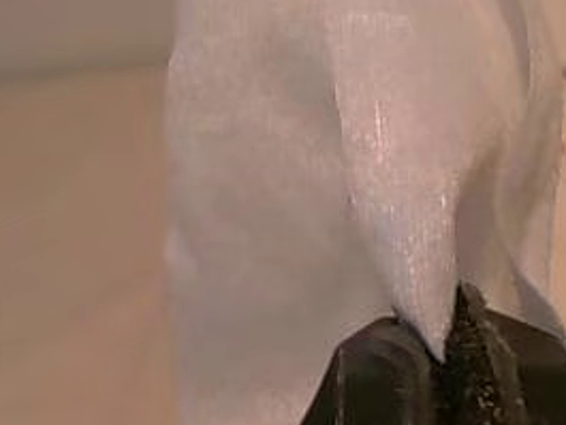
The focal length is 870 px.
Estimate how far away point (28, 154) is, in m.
0.860
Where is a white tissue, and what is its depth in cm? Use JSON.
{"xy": [366, 109], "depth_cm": 10.2}
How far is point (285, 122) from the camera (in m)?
0.118
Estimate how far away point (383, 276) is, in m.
0.094
